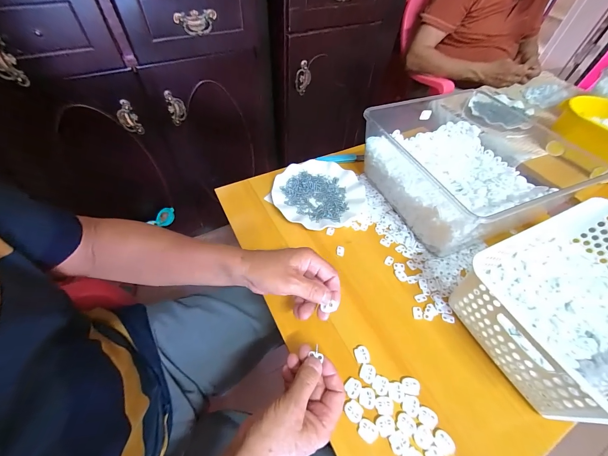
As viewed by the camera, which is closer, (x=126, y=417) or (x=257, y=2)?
(x=126, y=417)

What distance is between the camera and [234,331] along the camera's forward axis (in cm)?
47.7

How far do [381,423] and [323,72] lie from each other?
845 mm

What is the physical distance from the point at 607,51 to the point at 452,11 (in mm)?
1640

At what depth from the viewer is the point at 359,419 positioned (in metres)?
0.322

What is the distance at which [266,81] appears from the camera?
0.829 meters

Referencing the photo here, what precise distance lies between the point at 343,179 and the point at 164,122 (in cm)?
49.8

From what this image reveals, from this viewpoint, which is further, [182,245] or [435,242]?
[435,242]

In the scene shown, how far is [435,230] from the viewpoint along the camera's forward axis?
1.406 feet

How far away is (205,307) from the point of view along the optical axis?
49.0 centimetres

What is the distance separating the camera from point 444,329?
0.396 m

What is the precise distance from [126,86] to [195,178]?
286 mm

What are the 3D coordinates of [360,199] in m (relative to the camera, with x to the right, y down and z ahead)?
(0.114, -0.057, 0.532)

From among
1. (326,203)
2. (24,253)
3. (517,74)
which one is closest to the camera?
(24,253)

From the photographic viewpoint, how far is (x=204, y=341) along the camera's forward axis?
457mm

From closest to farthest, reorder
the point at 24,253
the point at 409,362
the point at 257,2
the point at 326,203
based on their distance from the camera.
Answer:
the point at 24,253, the point at 409,362, the point at 326,203, the point at 257,2

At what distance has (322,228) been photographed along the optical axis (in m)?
0.476

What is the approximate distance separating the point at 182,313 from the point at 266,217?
230 millimetres

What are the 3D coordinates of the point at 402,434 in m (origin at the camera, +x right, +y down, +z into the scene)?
(0.118, 0.246, 0.315)

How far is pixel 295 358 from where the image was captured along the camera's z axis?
1.068ft

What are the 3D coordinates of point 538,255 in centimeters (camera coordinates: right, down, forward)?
(38.4, 4.5, 43.2)

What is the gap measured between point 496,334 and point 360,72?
1.155 m

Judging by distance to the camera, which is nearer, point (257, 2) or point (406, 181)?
point (406, 181)
